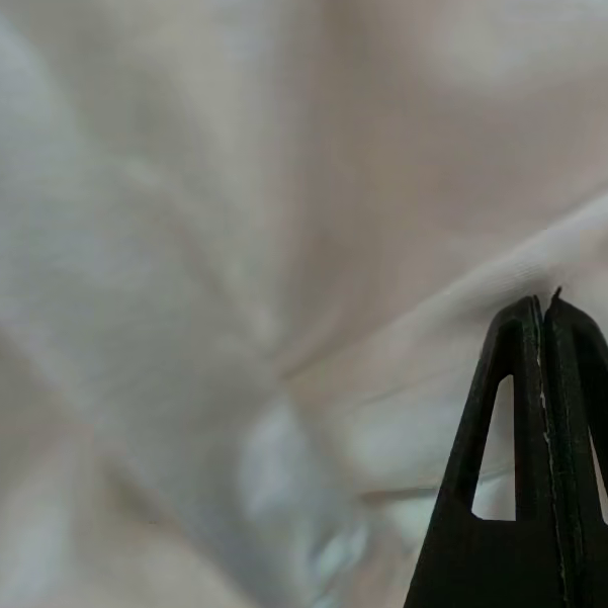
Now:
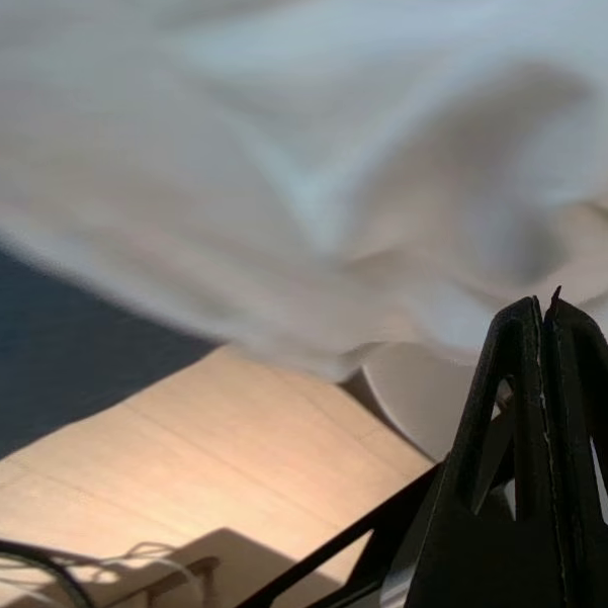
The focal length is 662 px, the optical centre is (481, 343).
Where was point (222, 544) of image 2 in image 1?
out of view
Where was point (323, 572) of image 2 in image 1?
out of view
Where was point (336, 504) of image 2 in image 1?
out of view
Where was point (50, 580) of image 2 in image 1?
out of view
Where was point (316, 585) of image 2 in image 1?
out of view
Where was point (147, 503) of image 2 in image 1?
out of view
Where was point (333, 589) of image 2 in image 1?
out of view
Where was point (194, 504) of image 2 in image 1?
out of view
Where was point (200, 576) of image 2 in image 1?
out of view
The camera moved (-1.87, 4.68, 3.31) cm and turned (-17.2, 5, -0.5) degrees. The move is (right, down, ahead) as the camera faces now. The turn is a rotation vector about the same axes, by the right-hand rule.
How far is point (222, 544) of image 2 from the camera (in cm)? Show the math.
Same point in image 1: out of view, so can't triangulate
Depth ≈ 123.5 cm
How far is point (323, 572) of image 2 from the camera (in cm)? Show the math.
Same point in image 1: out of view, so can't triangulate
Depth ≈ 36.8 cm
